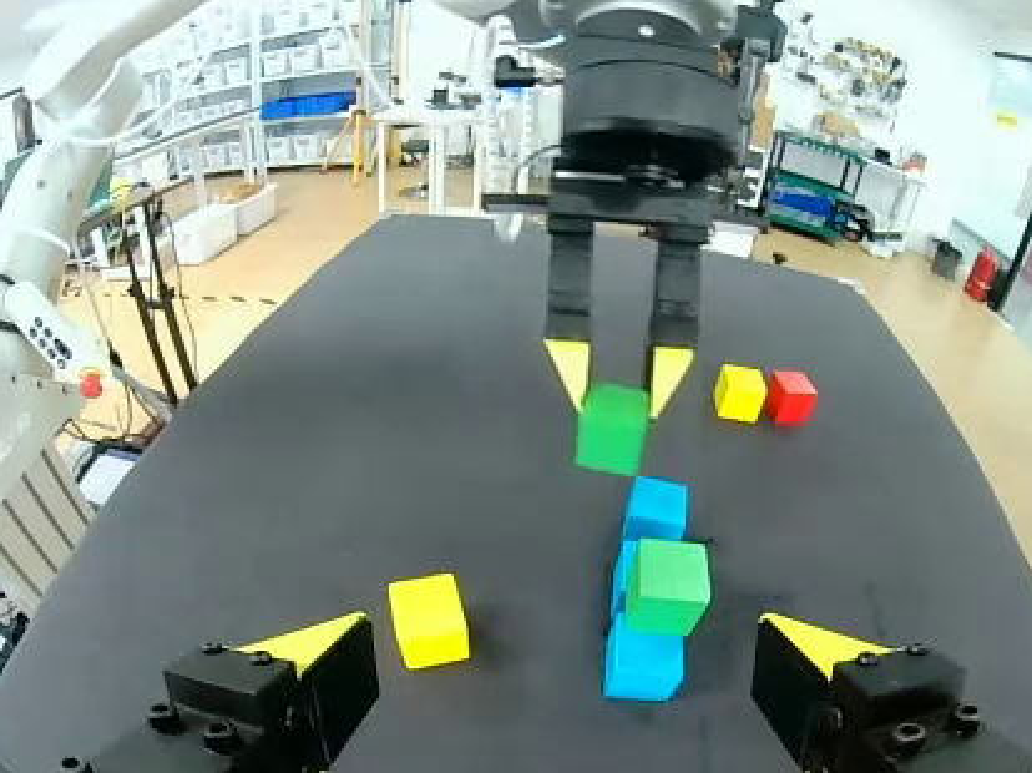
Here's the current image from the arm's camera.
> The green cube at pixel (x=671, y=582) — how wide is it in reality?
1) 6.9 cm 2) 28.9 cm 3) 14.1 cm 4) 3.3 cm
4
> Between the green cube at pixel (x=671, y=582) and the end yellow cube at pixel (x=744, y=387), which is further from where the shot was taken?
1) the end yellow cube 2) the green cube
1
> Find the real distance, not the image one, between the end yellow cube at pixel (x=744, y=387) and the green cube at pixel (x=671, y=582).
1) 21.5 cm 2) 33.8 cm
1
